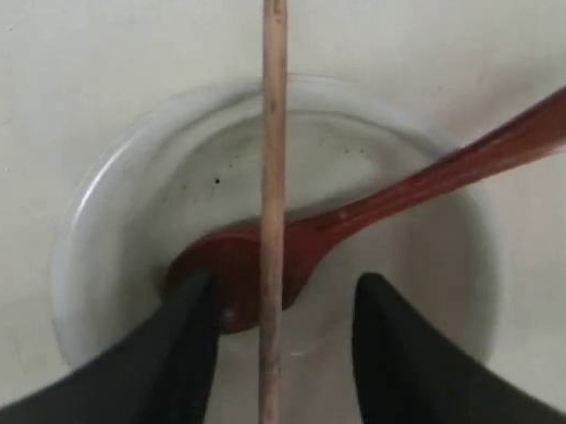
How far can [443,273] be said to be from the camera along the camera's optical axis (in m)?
0.176

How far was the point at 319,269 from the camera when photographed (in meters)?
0.205

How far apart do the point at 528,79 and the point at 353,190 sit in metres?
0.074

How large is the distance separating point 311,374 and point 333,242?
6.2cm

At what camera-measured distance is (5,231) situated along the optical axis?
0.202m

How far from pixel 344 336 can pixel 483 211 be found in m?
0.081

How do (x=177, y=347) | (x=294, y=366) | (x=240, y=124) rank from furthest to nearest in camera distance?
(x=294, y=366)
(x=240, y=124)
(x=177, y=347)

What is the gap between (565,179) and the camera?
20.5 cm

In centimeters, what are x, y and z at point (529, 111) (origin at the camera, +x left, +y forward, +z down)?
(-5.9, 13.0, -2.4)

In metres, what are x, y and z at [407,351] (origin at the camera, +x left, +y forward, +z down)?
(-0.019, 0.085, 0.021)

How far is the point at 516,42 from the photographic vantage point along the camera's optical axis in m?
0.188

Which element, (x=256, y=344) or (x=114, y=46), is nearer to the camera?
(x=114, y=46)

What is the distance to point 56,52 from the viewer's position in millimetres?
182

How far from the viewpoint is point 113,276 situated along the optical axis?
0.173 metres

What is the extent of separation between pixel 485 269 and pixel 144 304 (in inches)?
4.45

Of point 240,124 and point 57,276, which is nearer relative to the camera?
point 57,276

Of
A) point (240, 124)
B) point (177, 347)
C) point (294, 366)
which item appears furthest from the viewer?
point (294, 366)

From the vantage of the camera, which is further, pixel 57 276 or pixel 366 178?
pixel 366 178

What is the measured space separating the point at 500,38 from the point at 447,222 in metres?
0.072

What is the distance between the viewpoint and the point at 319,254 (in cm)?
17.4

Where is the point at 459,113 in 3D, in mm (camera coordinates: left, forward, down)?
(-64, 195, -36)

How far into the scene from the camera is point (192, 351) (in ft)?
0.301

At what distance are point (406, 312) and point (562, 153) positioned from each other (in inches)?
5.41
